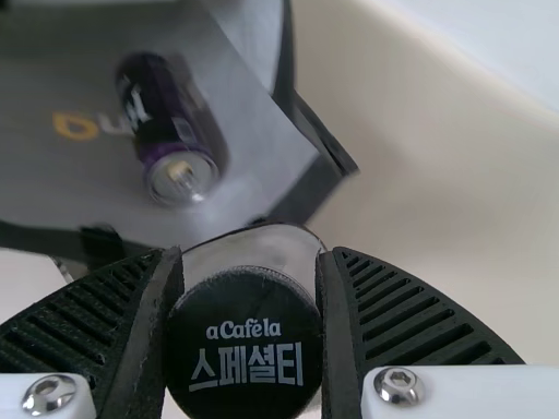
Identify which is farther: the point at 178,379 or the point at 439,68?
the point at 439,68

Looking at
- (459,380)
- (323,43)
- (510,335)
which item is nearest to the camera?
(459,380)

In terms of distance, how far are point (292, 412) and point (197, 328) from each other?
28 mm

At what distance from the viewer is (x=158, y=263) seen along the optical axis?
0.110 meters

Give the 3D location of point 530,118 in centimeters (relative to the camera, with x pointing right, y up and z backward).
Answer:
(23.2, 8.4, -39.7)

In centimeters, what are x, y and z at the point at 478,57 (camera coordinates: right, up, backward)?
(19.5, 14.9, -42.4)

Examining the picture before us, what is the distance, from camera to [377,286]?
9.7 cm

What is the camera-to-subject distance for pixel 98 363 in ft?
0.251

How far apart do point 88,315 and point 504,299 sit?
13.11 inches

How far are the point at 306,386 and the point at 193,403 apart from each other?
2.6 centimetres

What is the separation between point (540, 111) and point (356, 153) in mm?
175

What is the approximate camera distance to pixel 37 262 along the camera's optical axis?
0.390 metres

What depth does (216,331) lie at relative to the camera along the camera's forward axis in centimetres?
9.6

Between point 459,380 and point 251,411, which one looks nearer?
point 459,380

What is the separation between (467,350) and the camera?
0.075 m

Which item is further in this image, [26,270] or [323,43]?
[323,43]

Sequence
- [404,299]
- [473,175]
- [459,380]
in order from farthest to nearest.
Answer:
[473,175] > [404,299] > [459,380]

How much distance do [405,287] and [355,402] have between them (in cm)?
3.5

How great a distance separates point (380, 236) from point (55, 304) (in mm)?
309

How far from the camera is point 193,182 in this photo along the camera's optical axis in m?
0.343

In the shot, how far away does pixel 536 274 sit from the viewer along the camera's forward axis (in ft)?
1.112

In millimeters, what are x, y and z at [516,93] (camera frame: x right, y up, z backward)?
(226, 110, -409)

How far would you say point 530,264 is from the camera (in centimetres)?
34.3
